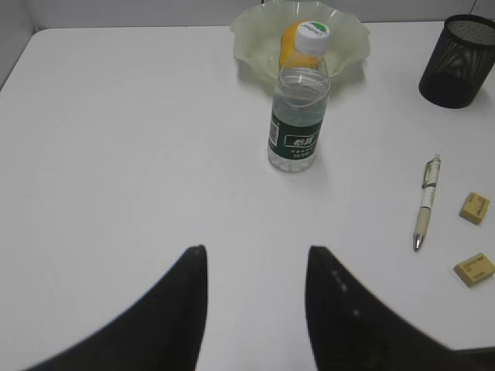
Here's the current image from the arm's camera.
Operator: How much does the bottle at [302, 93] measure along its longest side?
Robot: My estimate is 6.7 in.
Operator: What's the actual width across the bottle at [302, 93]?
Robot: Something like 2.1 in.
Operator: What's the spatial distance between the yellow eraser at [476, 268] and the pen at [431, 169]?
Robot: ~5.0 in
Operator: If I'm looking through this camera, how far away is the pen at [431, 169]?
Robot: 17.6 in.
